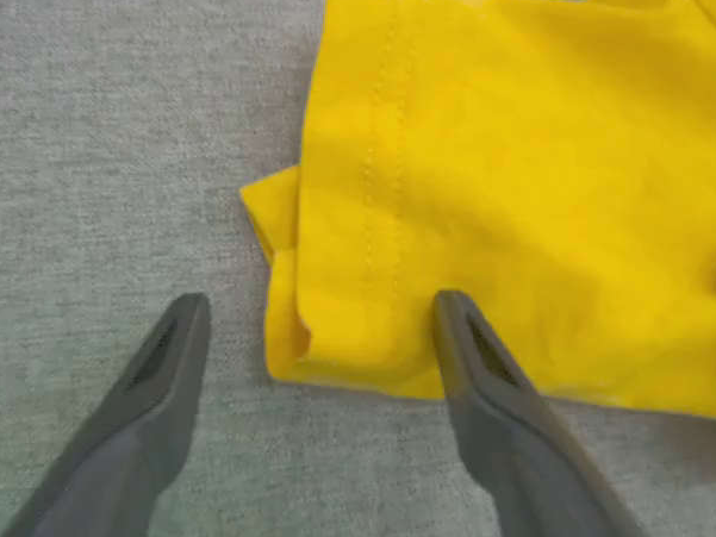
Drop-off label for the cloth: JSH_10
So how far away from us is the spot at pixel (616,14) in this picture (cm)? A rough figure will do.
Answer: 13
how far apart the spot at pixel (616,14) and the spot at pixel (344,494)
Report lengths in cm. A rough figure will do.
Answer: 11
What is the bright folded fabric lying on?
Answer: A grey woven surface
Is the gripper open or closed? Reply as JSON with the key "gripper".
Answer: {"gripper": "open"}
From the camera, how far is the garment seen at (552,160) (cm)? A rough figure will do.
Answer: 12
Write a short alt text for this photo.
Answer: Gripper over yellow cloth on grey fabric
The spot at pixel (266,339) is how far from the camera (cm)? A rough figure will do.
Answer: 11
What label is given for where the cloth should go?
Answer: JSH_10
